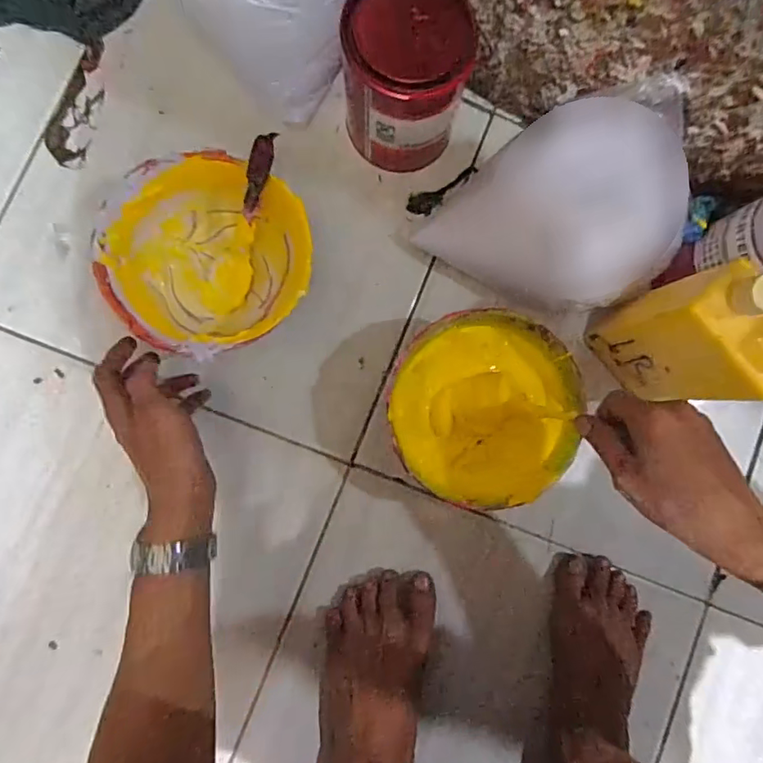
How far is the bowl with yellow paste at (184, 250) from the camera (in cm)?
48.1
